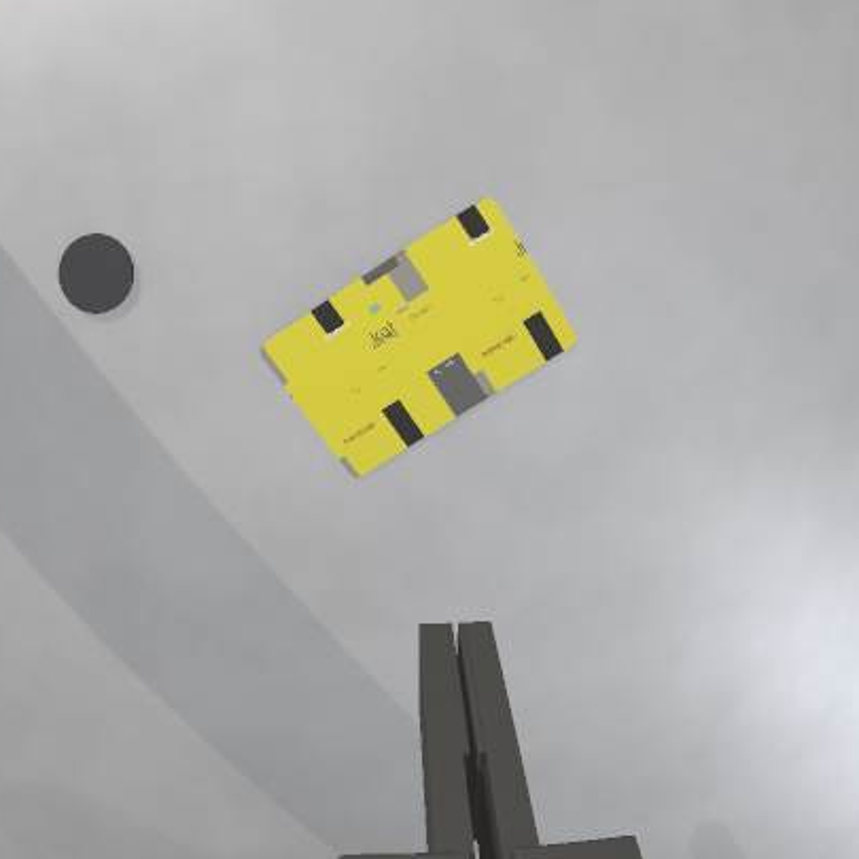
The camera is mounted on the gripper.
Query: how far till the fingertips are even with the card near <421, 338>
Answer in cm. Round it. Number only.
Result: 11
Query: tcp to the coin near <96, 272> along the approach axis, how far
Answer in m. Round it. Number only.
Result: 0.11
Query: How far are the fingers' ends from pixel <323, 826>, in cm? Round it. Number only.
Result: 23
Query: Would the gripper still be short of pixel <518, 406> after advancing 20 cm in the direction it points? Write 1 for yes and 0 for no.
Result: 0
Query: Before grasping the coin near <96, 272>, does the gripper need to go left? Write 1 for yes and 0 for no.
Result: 1
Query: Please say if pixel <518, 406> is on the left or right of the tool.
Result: right
